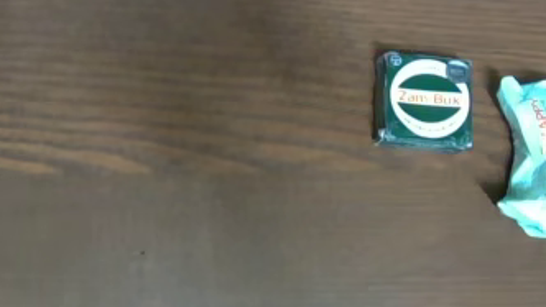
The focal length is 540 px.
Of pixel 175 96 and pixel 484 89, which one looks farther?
pixel 484 89

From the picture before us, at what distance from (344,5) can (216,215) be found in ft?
0.601

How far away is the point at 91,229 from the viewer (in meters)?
0.349

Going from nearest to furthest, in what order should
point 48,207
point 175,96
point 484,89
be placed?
point 48,207 → point 175,96 → point 484,89

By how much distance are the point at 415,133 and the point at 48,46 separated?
0.260 m

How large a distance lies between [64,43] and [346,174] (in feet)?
0.712

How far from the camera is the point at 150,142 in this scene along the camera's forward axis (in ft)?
1.203

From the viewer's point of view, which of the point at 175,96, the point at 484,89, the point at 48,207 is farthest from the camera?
the point at 484,89

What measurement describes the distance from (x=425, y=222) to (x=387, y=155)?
5.4 cm

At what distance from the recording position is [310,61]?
0.393 metres

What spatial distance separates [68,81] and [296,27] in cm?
16.6

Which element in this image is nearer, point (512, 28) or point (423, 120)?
point (423, 120)

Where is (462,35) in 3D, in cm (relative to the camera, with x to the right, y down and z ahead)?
(14.4, -8.9, 41.1)

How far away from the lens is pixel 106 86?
1.221 ft

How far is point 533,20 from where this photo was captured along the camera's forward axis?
0.421 m

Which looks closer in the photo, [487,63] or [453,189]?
[453,189]

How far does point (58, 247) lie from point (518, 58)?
0.360 metres

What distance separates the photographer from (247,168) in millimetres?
370

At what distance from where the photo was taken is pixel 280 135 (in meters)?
0.378

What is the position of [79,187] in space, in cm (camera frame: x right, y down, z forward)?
(-12.9, 2.3, 35.4)

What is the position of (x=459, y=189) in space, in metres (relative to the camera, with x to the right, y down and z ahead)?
(0.134, 0.026, 0.384)

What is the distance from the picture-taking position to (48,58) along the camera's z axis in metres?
0.372

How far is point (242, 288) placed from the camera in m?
0.352
